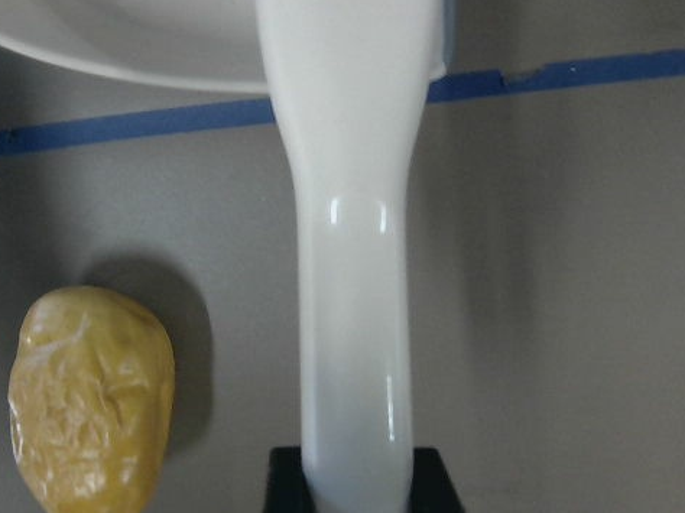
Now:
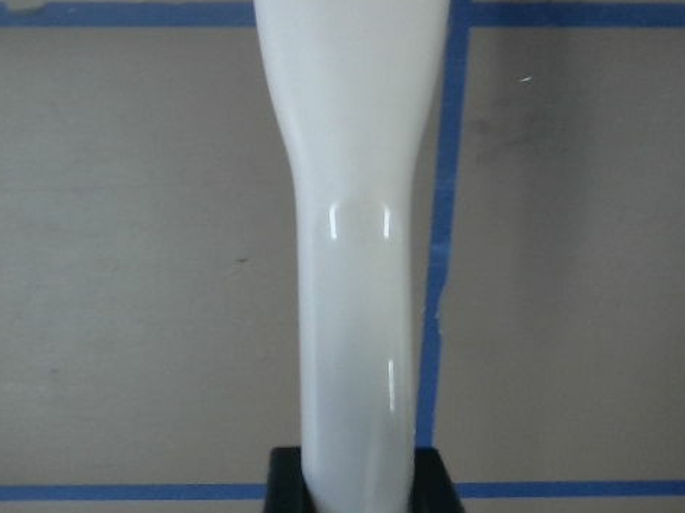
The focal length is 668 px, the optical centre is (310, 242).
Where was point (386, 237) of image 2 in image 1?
moved
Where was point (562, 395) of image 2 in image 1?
out of view
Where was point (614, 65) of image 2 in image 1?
out of view
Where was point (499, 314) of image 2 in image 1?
out of view
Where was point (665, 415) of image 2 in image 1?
out of view
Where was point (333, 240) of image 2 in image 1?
moved
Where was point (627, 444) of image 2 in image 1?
out of view
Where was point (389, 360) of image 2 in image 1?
moved
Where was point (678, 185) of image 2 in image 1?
out of view
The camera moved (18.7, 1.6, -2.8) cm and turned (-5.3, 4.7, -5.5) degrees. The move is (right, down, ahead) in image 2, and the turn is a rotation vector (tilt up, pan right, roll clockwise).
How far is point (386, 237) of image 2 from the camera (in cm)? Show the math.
Same point in image 1: it moved, so can't triangulate
Depth by eye: about 14.1 cm
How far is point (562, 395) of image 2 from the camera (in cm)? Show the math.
Same point in image 1: out of view, so can't triangulate
Depth by eye: about 34.3 cm
